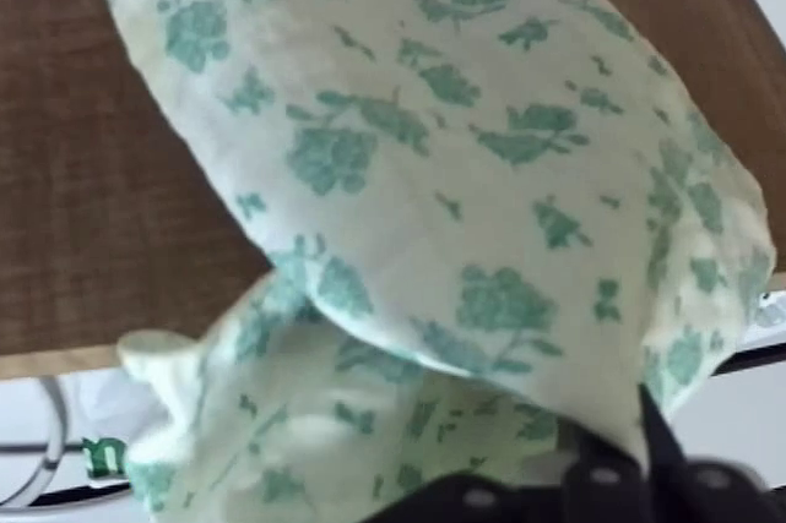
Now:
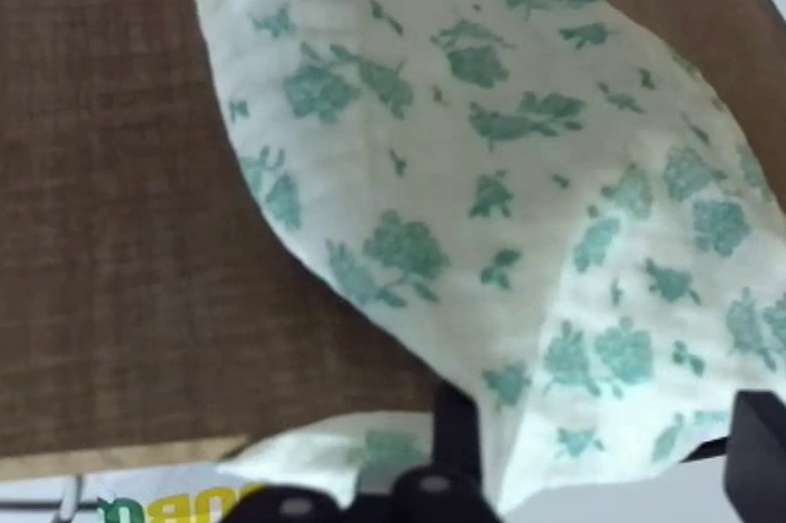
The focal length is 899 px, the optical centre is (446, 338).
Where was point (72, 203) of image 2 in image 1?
[26, 126]
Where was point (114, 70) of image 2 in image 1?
[61, 0]
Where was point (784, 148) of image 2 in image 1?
[714, 60]
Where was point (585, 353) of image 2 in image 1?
hidden
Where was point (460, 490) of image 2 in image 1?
on the gripper
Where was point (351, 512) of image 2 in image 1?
on the gripper
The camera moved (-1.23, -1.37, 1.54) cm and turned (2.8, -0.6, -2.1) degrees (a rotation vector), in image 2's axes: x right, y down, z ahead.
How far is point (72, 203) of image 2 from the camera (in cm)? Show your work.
Match in image 1: (26, 126)
Lens distortion: small
With the camera's turn undone = (26, 126) rotated by (-2.8, 0.6, 2.1) degrees = (49, 158)
Parallax in y = 158 - 203 = -45 px
Pixels from centre = 158 - 338 = -180 px
Depth = (focal length * move down - pixels from centre * move ahead) / parallax = (899 * (-1.37) - (-180) * 1.54) / (-45) = (-1231.63 - (-277.2)) / (-45) = -954.43 / (-45) = 21.2 cm
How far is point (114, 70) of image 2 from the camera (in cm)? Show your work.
Match in image 1: (61, 0)
Lens distortion: small
With the camera's turn undone = (61, 0) rotated by (-2.8, 0.6, 2.1) degrees = (90, 37)
Parallax in y = 37 - 70 = -33 px
Pixels from centre = 37 - 338 = -301 px
Depth = (focal length * move down - pixels from centre * move ahead) / parallax = (899 * (-1.37) - (-301) * 1.54) / (-33) = (-1231.63 - (-463.54)) / (-33) = -768.09 / (-33) = 23.3 cm
